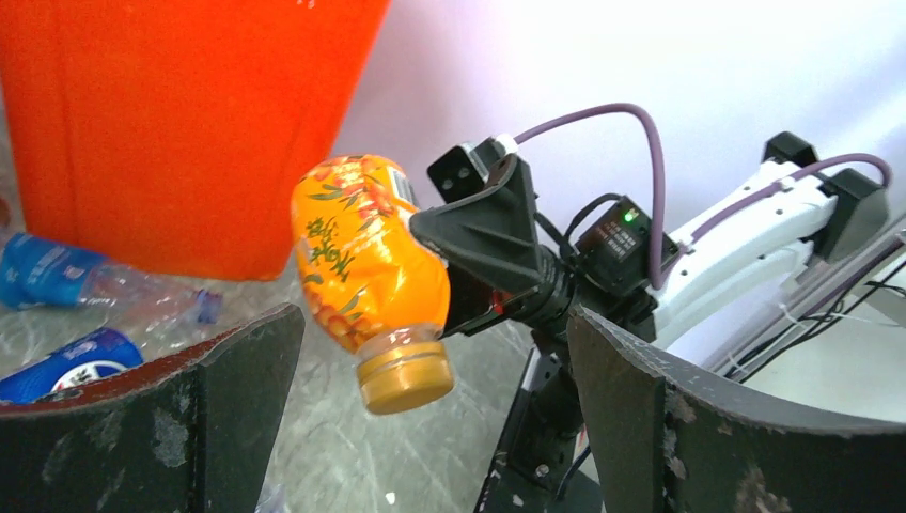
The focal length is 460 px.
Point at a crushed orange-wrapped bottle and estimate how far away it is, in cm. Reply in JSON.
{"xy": [375, 283], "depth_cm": 19.7}
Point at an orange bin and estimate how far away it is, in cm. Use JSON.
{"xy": [177, 98], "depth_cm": 36.0}
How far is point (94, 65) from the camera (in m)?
0.329
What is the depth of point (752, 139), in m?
0.613
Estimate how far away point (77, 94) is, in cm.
33.9
